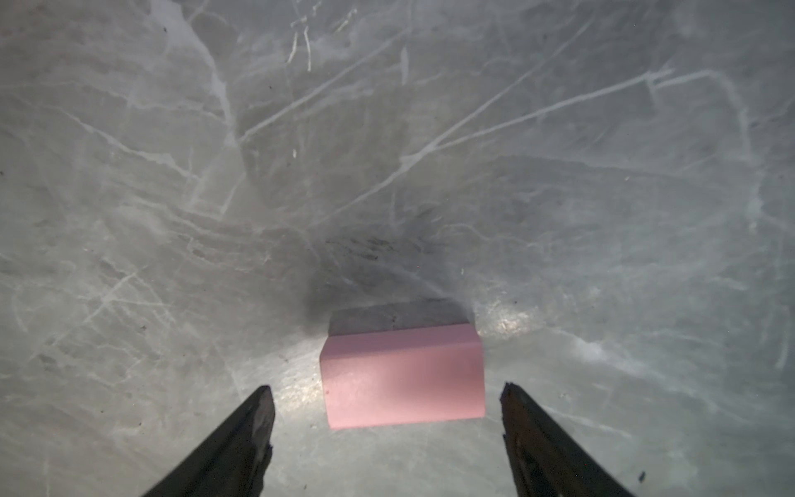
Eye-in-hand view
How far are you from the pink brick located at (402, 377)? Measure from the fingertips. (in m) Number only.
0.011
